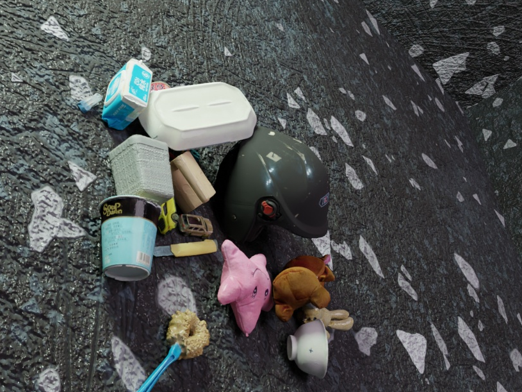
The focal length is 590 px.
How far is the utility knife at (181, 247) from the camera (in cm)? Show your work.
Edge pixels: (153, 254), (217, 245)
Real size across the line of sight ≈ 12.6 cm
Size in pixels = sqrt((217 - 153)^2 + (254 - 245)^2) = 65 px
Depth = focal length * real size / size in pixels = 590 * 12.6 / 65 = 114.4 cm
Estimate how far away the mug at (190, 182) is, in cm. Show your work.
Edge pixels: (171, 160), (200, 205)
Real size across the line of sight ≈ 10.7 cm
Size in pixels = sqrt((200 - 171)^2 + (205 - 160)^2) = 54 px
Depth = focal length * real size / size in pixels = 590 * 10.7 / 54 = 116.9 cm
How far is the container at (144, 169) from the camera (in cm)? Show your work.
Edge pixels: (140, 134), (141, 197)
Real size across the line of sight ≈ 11.7 cm
Size in pixels = sqrt((141 - 140)^2 + (197 - 134)^2) = 63 px
Depth = focal length * real size / size in pixels = 590 * 11.7 / 63 = 109.6 cm
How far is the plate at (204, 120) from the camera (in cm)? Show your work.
Edge pixels: (141, 126), (252, 106)
Real size across the line of sight ≈ 23.2 cm
Size in pixels = sqrt((252 - 141)^2 + (126 - 106)^2) = 113 px
Depth = focal length * real size / size in pixels = 590 * 23.2 / 113 = 121.1 cm
